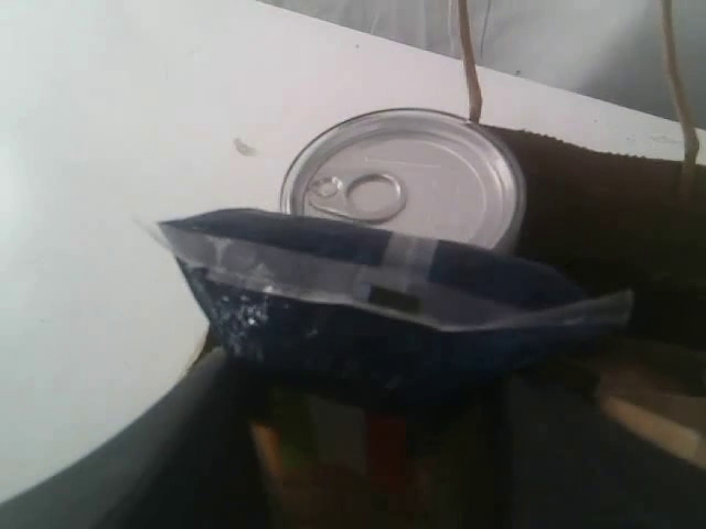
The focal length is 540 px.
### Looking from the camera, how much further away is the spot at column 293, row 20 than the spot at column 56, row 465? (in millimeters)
270 mm

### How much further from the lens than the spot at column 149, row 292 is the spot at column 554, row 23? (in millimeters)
141 mm

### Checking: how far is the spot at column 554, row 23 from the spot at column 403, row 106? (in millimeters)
205 mm

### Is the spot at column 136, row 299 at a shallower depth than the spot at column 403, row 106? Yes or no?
yes

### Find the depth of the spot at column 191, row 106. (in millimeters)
600 mm

